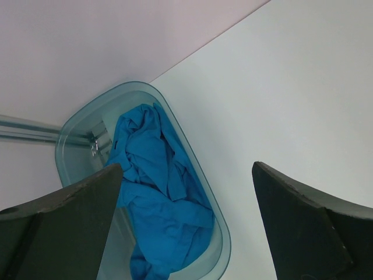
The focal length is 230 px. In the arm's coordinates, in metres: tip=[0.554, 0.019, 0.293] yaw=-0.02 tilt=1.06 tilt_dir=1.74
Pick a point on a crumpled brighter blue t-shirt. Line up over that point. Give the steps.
Crumpled brighter blue t-shirt: pixel (160, 199)
Going straight down, the gripper lands at: (236, 172)
Error right in the image ≈ -0.130 m
Error up in the image ≈ -0.046 m
Image right, in the arm's axes = (cos(yaw), sin(yaw)) = (cos(-0.02), sin(-0.02)) = (1.000, -0.020)
Image up, in the arm's axes = (-sin(yaw), cos(yaw)) = (0.020, 1.000)
Move = error right × image right + error up × image up = -0.130 × (1.000, -0.020) + (-0.046) × (0.020, 1.000) = (-0.131, -0.043) m
New position = tip + move = (0.554, 0.019) + (-0.131, -0.043) = (0.423, -0.024) m
Distance to move = √((-0.131)² + (-0.043)²) = 0.138 m
Lined up to begin with (within 0.02 m)? 0.138 ≥ 0.02, so no
